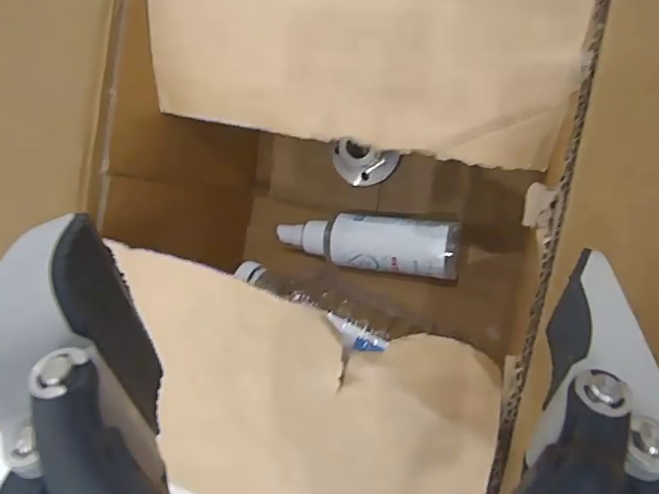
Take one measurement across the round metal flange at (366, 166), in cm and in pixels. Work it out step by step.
True size ≈ 4.9 cm
Opposite edges: (332, 156), (391, 174)
Size in pixels = √((391 - 332)² + (174 - 156)²) = 62 px
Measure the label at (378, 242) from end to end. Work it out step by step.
True size ≈ 8.6 cm
Opposite edges: (330, 237), (451, 251)
Size in pixels = √((451 - 330)² + (251 - 237)²) = 122 px
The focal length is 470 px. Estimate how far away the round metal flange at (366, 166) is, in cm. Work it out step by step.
Distance = focal length · true size / size in pixels = 470 · 4.9 / 62 = 37.1 cm
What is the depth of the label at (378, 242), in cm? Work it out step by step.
Distance = focal length · true size / size in pixels = 470 · 8.6 / 122 = 33.1 cm
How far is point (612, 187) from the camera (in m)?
0.159
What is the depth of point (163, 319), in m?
0.230
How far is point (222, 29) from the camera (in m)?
0.248
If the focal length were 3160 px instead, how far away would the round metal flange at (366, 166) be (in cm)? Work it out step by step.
Distance = focal length · true size / size in pixels = 3160 · 4.9 / 62 = 249.7 cm
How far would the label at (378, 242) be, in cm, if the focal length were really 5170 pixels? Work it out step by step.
Distance = focal length · true size / size in pixels = 5170 · 8.6 / 122 = 364.4 cm
